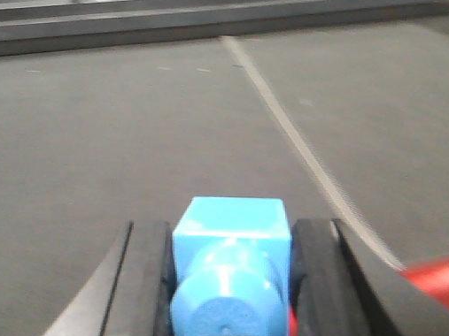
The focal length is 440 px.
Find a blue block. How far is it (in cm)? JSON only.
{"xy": [231, 240], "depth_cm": 10.4}
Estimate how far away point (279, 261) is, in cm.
10.3
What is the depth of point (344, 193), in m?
0.659
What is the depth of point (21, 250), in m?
0.570
